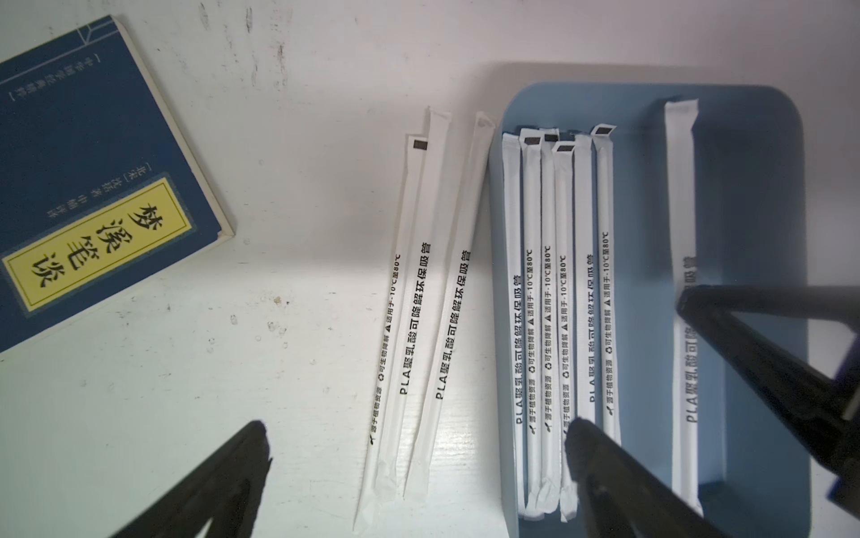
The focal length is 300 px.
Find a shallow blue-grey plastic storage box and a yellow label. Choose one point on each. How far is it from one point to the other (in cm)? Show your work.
Shallow blue-grey plastic storage box: at (748, 131), depth ≈ 19.2 cm
Yellow label: at (144, 219), depth ≈ 16.7 cm
Gap in the image plane ≈ 36.7 cm
Depth gap = 19.2 - 16.7 = 2.5 cm
Total distance = √(gap in the image plane² + depth gap²) = √(36.7² + 2.5²) = 36.8 cm
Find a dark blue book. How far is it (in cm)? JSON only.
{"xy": [109, 206], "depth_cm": 16.5}
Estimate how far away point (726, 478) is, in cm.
21.5
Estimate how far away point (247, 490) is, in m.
0.080
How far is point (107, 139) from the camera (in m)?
0.166
